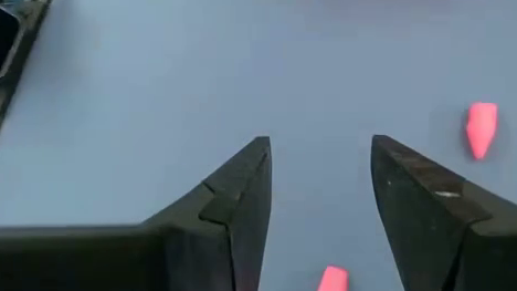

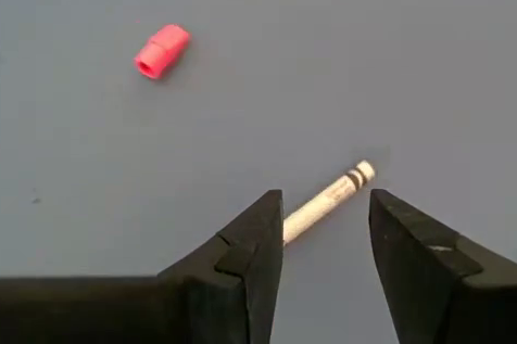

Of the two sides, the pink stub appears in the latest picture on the left.
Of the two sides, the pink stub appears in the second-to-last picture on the right.
